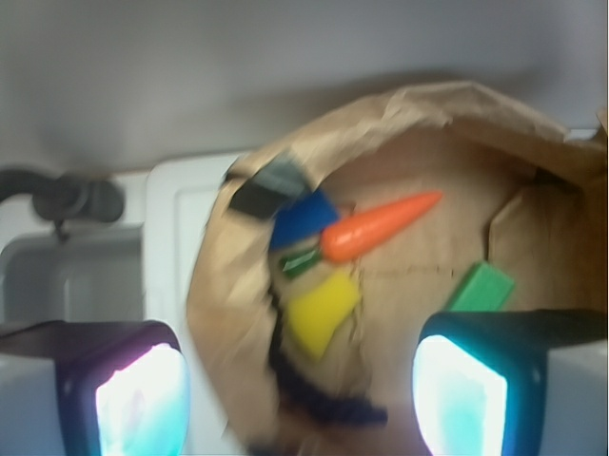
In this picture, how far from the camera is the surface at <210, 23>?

about 13.4 cm

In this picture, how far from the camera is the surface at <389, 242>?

about 24.7 cm

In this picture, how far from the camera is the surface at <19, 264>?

about 28.6 cm

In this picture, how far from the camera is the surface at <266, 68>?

about 16.3 cm

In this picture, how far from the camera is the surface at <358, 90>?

about 18.1 cm

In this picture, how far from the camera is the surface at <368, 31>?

about 14.0 cm

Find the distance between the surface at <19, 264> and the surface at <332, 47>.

about 33.9 cm

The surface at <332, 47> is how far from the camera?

about 14.9 cm

